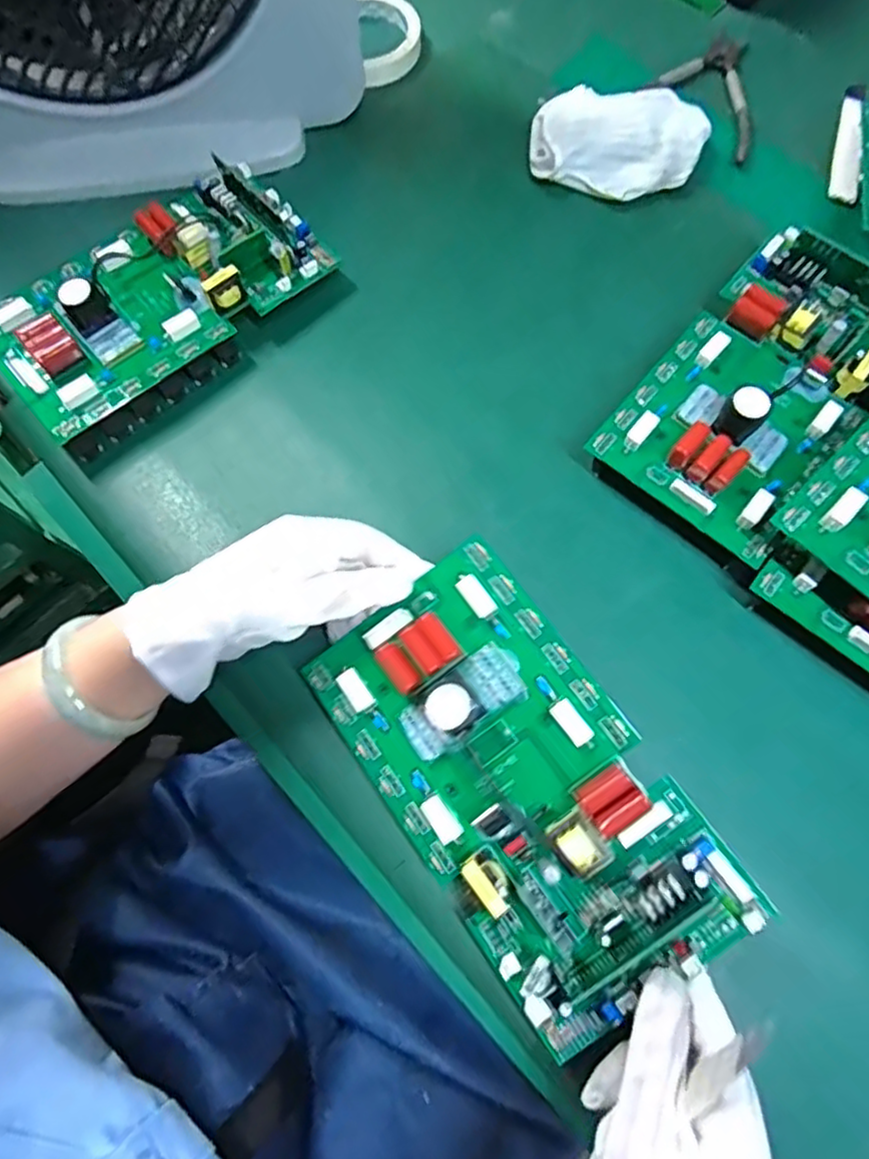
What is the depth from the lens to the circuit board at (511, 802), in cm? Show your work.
Edge pixels: (415, 581), (695, 970)
Actual size parallel to the image plane ≈ 24.0 cm
Size in pixels = √((695 − 415)² + (970 − 581)²) = 479 px
Focal length ≈ 640 px
Distance from the camera = focal length × actual size / size in pixels = 640 × 24.0 / 479 = 32.1 cm
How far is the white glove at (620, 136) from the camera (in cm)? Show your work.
Edge pixels: (529, 133), (708, 140)
Actual size parallel to the image plane ≈ 14.2 cm
Size in pixels = √((708 − 529)² + (140 − 133)²) = 179 px
Distance from the camera = focal length × actual size / size in pixels = 640 × 14.2 / 179 = 50.8 cm
